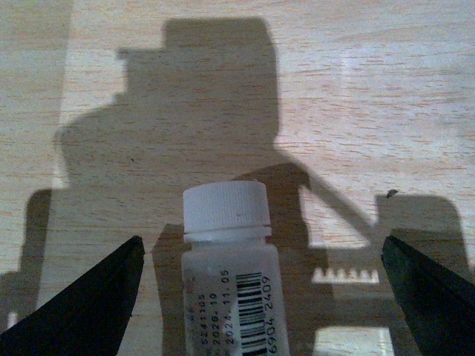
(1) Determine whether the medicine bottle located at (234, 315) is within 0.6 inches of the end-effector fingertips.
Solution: no
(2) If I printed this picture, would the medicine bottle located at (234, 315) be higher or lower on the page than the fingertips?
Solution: lower
